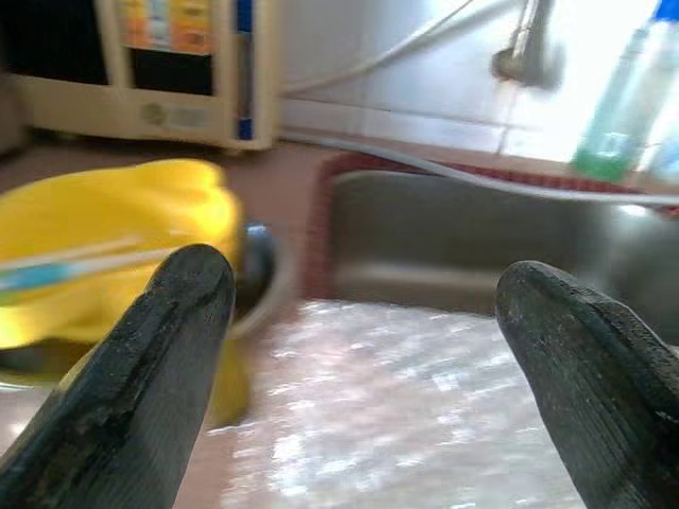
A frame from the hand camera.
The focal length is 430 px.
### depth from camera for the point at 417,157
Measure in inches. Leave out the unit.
20.0

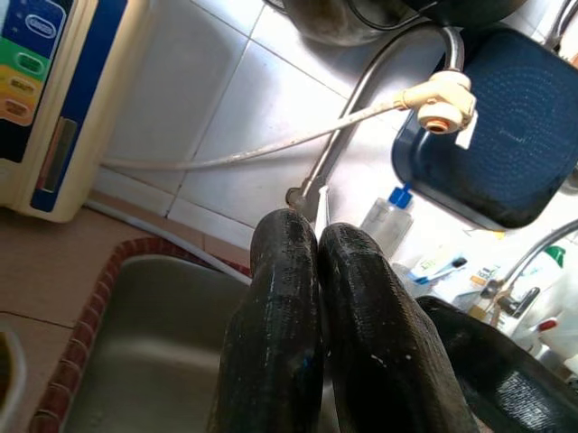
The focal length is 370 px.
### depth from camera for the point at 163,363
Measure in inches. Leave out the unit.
18.5

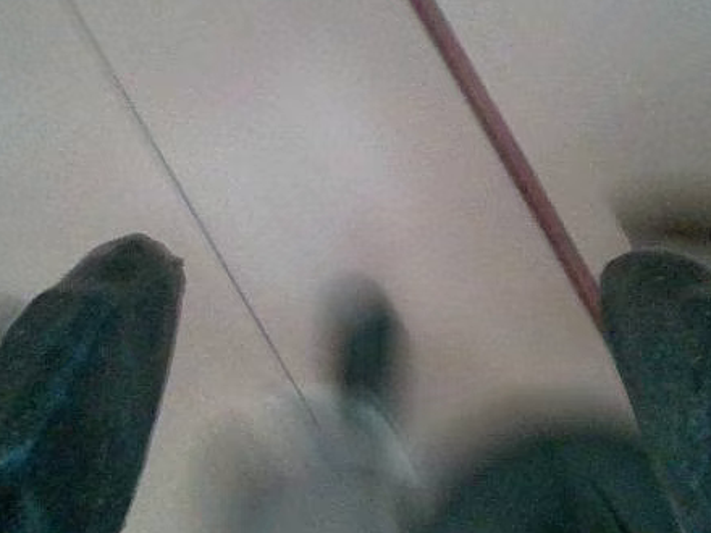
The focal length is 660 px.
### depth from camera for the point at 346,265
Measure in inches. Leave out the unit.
26.5

